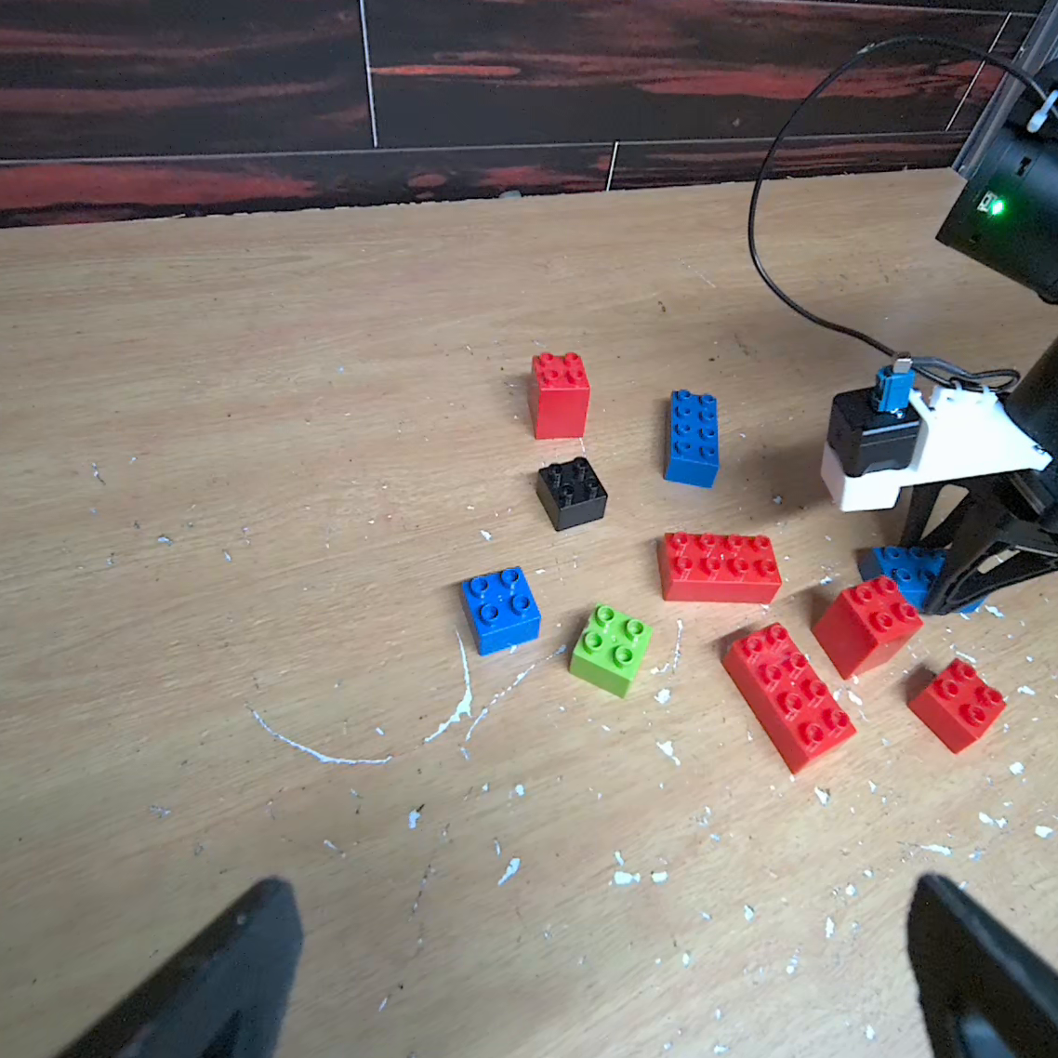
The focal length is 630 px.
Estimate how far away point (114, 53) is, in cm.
41.7
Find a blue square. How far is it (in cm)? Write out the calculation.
Location: (502, 604)
Edges: (492, 573), (513, 646)
Size in pixels = √((513 - 492)² + (646 - 573)²) = 76 px
Actual size ≈ 3.6 cm
Depth = focal length × actual size / size in pixels = 630 × 3.6 / 76 = 29.8 cm
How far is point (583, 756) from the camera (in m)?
0.293
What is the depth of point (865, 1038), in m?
0.246
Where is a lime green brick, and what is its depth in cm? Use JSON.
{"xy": [613, 643], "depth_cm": 30.9}
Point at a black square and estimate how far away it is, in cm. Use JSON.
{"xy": [570, 488], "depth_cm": 35.8}
